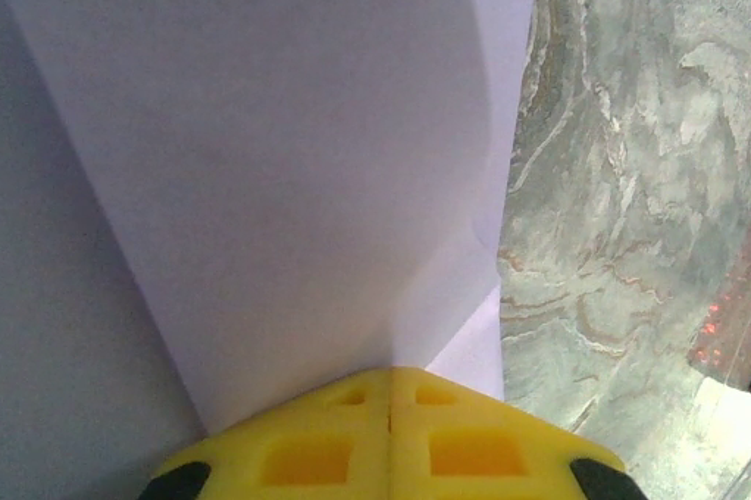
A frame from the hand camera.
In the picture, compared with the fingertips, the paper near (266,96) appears higher.
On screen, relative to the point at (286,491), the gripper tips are higher.
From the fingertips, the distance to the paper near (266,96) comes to 2.2in.
